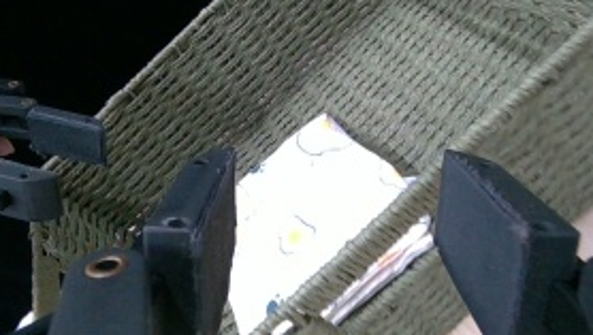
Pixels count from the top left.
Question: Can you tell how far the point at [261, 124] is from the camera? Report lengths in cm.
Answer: 43.0 cm.

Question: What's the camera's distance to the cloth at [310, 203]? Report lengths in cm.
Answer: 32.4 cm.

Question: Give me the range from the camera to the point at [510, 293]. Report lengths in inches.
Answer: 2.9 in.

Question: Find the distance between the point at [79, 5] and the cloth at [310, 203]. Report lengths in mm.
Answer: 660 mm.

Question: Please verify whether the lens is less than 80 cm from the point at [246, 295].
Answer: Yep.

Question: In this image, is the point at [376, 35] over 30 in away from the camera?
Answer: Nope.

